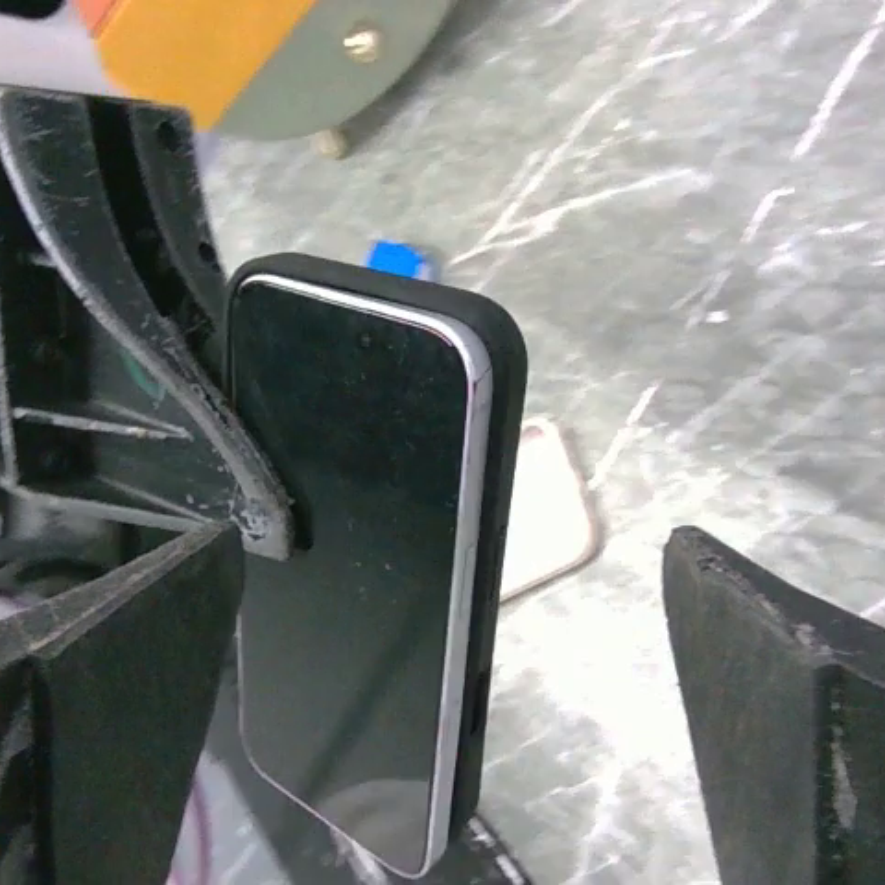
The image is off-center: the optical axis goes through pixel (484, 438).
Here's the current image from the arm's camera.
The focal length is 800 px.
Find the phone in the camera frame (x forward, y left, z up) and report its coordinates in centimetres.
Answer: (16.6, 2.3, 1.7)
